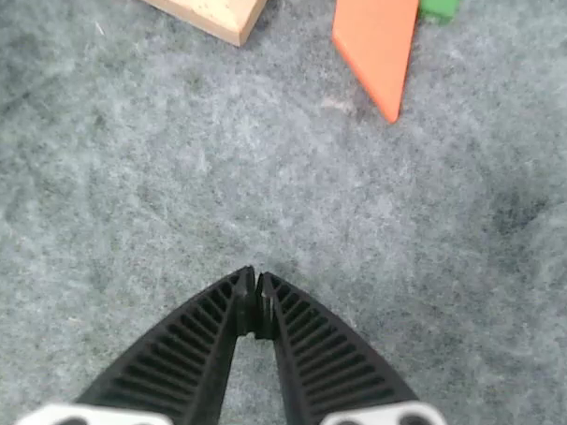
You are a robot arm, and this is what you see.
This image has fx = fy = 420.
Input: Please tell me the depth of the point at (x=61, y=130) as seen from the camera. I need it in cm. Digits only.
Output: 16.0
Input: Camera-to-point at (x=283, y=248) range in cm? Digits only.
Output: 16.1
Input: Camera distance of the point at (x=60, y=387) in cm? Digits only.
Output: 15.5
Input: What's the 3D distance the point at (x=60, y=387) to the point at (x=283, y=248) in cm? Digits only.
Output: 9.6
Input: What's the camera depth reading for the point at (x=415, y=65) in cm? Digits only.
Output: 16.6
